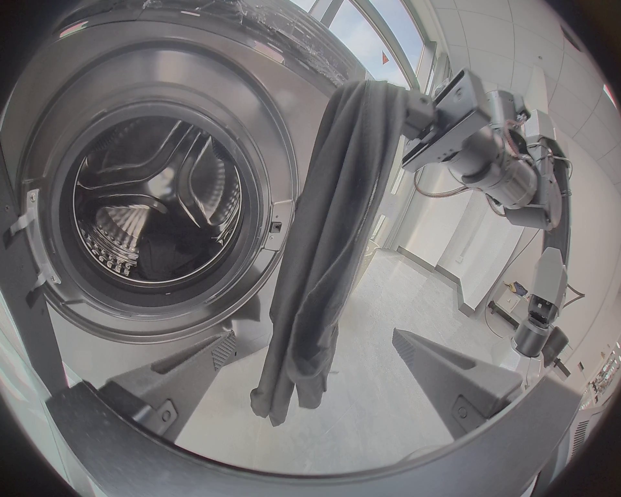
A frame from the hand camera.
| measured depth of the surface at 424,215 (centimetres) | 194.7 |
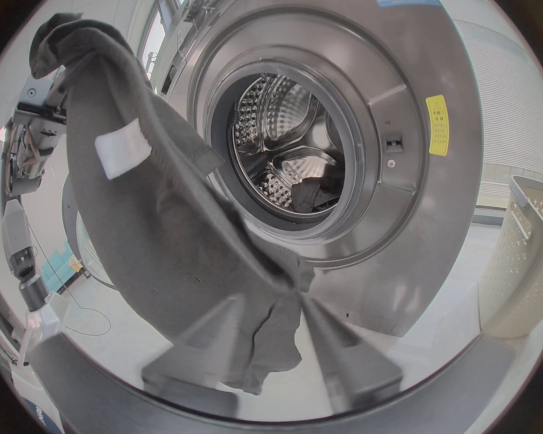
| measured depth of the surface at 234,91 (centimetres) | 21.6 |
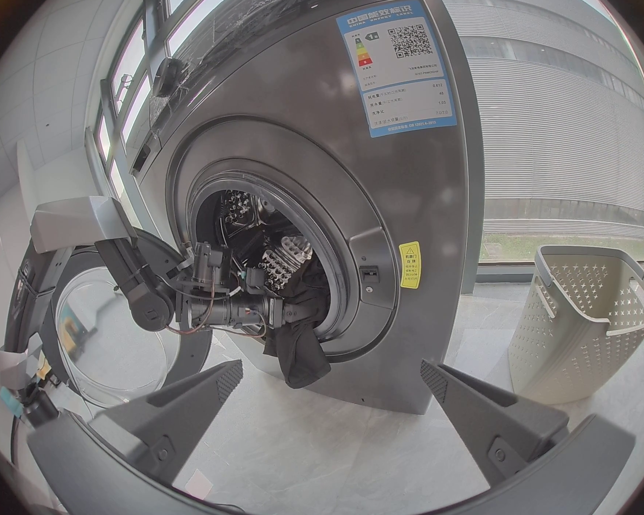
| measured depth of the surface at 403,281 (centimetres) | 18.9 |
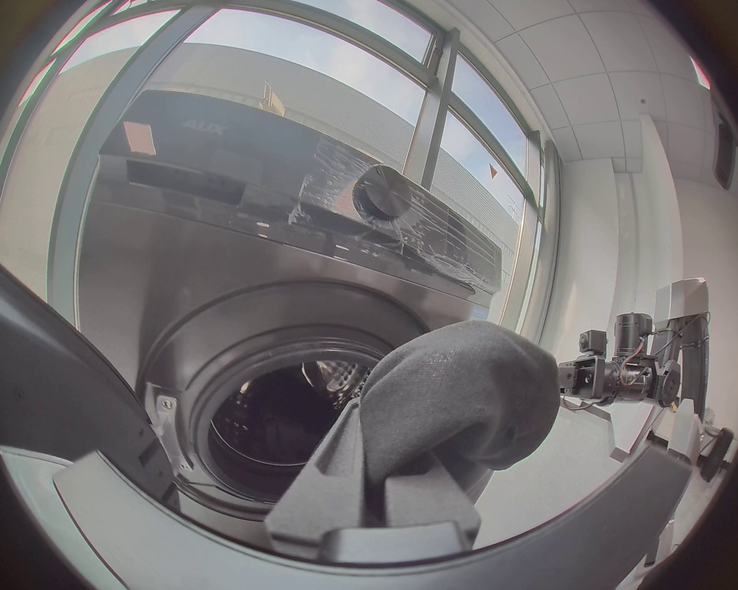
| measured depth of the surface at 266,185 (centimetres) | 14.0 |
